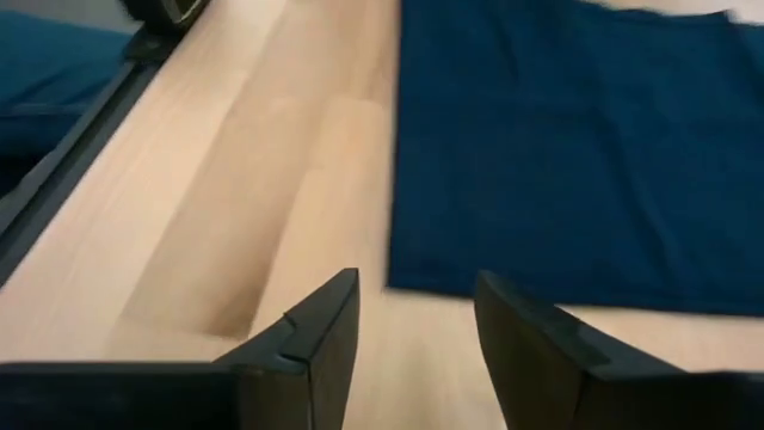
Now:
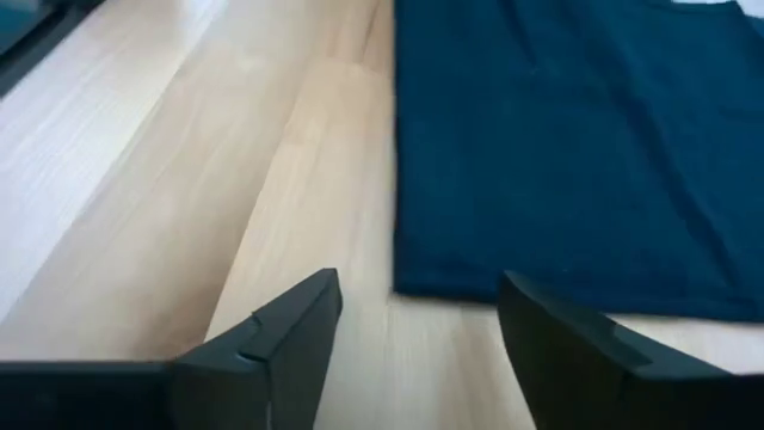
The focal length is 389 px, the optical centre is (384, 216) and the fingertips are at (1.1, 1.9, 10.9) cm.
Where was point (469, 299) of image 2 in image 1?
[448, 293]
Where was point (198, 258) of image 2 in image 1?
[247, 261]
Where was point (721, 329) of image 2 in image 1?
[656, 316]
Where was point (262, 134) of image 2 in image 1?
[292, 161]
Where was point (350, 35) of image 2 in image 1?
[361, 73]
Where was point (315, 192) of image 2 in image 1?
[333, 207]
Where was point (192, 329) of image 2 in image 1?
[244, 315]
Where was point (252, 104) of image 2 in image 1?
[285, 137]
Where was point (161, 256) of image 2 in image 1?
[222, 259]
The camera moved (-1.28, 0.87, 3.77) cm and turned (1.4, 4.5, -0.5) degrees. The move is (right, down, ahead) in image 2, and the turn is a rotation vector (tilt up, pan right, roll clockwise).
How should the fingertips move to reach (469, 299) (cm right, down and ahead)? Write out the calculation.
In image 1: (448, 293)
Lens distortion: small
With the camera's turn undone = (448, 293) rotated by (-1.4, -4.5, 0.5) degrees = (416, 303)
Shift in x = 416 - 469 = -53 px
Pixels from centre = 416 - 384 = 32 px
Depth = (focal length * move right - pixels from centre * move ahead) / shift = (389 * (-1.28) - 32 * 3.77) / (-53) = (-497.92 - 120.64) / (-53) = -618.56 / (-53) = 11.7 cm
Right of the camera = (x - centre x) * depth / focal length = (469 - 384) * 11.7 / 389 = 2.6 cm
Down from the camera = (y - centre y) * depth / focal length = (299 - 216) * 11.7 / 389 = 2.5 cm
Offset = (right, down, depth) - fingertips = (2.6, 2.5, 11.7) - (1.1, 1.9, 10.9) = (1.5, 0.6, 0.8) cm
Is that point where the fingertips would close? maybe
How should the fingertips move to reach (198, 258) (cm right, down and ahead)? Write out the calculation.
In image 1: (247, 261)
Lens distortion: small
With the camera's turn undone = (247, 261) rotated by (-1.4, -4.5, 0.5) degrees = (211, 271)
Shift in x = 211 - 198 = 13 px
Pixels from centre = 211 - 384 = -173 px
Depth = (focal length * move right - pixels from centre * move ahead) / shift = (389 * (-1.28) - (-173) * 3.77) / 13 = (-497.92 - (-652.21)) / 13 = 154.29 / 13 = 11.9 cm
Right of the camera = (x - centre x) * depth / focal length = (198 - 384) * 11.9 / 389 = -5.7 cm
Down from the camera = (y - centre y) * depth / focal length = (258 - 216) * 11.9 / 389 = 1.3 cm
Offset = (right, down, depth) - fingertips = (-5.7, 1.3, 11.9) - (1.1, 1.9, 10.9) = (-6.8, -0.6, 1.0) cm
Is that point where the fingertips would close? no
